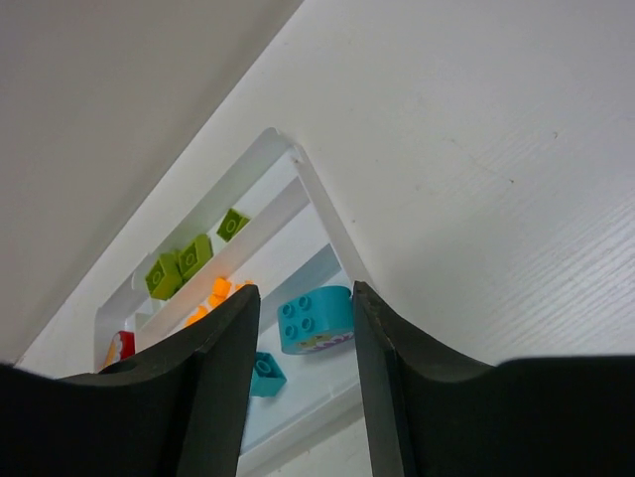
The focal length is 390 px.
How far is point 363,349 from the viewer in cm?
10.6

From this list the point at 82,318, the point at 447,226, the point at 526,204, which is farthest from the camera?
the point at 82,318

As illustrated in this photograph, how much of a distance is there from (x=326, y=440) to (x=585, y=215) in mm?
222

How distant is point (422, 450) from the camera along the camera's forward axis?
57mm

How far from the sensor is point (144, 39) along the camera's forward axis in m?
0.49

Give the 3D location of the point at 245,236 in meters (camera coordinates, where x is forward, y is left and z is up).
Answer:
(0.377, 0.071, 0.005)

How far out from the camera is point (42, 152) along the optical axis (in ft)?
1.79

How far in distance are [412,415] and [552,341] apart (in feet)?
0.65

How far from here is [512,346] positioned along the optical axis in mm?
222

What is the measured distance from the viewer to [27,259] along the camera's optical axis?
669 mm

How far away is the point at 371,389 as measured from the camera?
91 mm

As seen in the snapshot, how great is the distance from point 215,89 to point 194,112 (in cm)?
4.8

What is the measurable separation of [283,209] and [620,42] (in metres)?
0.27

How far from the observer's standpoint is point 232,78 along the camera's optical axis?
22.34 inches

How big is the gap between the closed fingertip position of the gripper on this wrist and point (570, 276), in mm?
158

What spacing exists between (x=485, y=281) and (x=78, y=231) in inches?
26.15

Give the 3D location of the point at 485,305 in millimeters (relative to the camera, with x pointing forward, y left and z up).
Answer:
(238, -102, -39)

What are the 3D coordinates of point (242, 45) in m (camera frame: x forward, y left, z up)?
(0.540, 0.106, 0.272)

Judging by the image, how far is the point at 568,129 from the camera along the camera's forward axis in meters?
0.24

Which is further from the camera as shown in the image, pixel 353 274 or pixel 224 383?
pixel 353 274

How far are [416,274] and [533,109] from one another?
0.13 metres

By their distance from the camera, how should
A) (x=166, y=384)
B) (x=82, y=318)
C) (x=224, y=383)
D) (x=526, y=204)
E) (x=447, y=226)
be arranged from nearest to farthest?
(x=166, y=384), (x=224, y=383), (x=526, y=204), (x=447, y=226), (x=82, y=318)

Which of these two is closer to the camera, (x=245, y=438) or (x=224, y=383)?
(x=224, y=383)

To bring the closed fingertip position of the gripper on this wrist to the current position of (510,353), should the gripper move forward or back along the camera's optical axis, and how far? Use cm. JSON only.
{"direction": "forward", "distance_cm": 7.2}

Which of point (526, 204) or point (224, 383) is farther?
point (526, 204)

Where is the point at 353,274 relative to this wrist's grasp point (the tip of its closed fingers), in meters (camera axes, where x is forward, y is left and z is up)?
(0.125, -0.029, -0.004)

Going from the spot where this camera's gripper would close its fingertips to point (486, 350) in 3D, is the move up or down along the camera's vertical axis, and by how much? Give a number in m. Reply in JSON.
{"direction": "down", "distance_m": 0.045}
